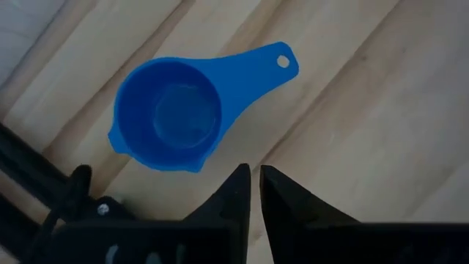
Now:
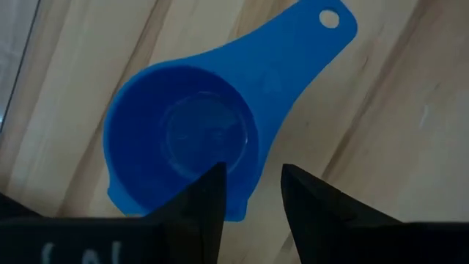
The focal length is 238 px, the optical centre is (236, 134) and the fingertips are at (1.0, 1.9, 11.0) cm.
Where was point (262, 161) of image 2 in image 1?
[220, 137]
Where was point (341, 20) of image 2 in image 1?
[289, 64]
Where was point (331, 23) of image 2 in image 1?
[283, 64]
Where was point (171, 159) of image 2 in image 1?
[156, 125]
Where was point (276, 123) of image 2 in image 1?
[234, 117]
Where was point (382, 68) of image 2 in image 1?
[313, 101]
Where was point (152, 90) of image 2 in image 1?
[157, 74]
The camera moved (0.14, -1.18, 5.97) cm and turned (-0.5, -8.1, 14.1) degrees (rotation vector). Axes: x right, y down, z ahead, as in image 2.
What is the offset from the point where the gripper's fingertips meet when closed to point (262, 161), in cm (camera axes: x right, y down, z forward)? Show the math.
Same point in image 1: (220, 137)
Lens distortion: small
Corrected for the turn = (220, 137) rotated by (0.5, 8.1, -14.1) degrees = (254, 135)
Shift in y = 135 − 161 = -26 px
Pixels from centre = 135 − 134 = 1 px
Depth = (focal length × move down − pixels from centre × move ahead) / shift = (238 × (-1.18) − 1 × 5.97) / (-26) = (-280.84 − 5.97) / (-26) = -286.81 / (-26) = 11.0 cm
Right of the camera = (x − centre x) × depth / focal length = (262 − 236) × 11.0 / 238 = 1.2 cm
Down from the camera = (y − centre y) × depth / focal length = (161 − 134) × 11.0 / 238 = 1.2 cm
From the fingertips = (right, down, depth) − fingertips = (1.2, 1.2, 11.0) − (1.0, 1.9, 11.0) = (0.2, -0.7, 0.0) cm
Is that point where the fingertips would close? yes
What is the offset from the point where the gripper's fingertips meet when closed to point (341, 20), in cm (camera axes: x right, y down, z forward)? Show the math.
Same point in image 1: (289, 64)
Lens distortion: small
Corrected for the turn = (289, 64) rotated by (0.5, 8.1, -14.1) degrees = (305, 44)
Shift in x = 305 − 341 = -36 px
Pixels from centre = 305 − 236 = 69 px
Depth = (focal length × move right − pixels from centre × move ahead) / shift = (238 × 0.14 − 69 × 5.97) / (-36) = (33.32 − 411.93) / (-36) = -378.61 / (-36) = 10.5 cm
Right of the camera = (x − centre x) × depth / focal length = (341 − 236) × 10.5 / 238 = 4.6 cm
Down from the camera = (y − centre y) × depth / focal length = (20 − 134) × 10.5 / 238 = -5.0 cm
From the fingertips = (right, down, depth) − fingertips = (4.6, -5.0, 10.5) − (1.0, 1.9, 11.0) = (3.6, -6.9, -0.5) cm
Is that point where the fingertips would close? no
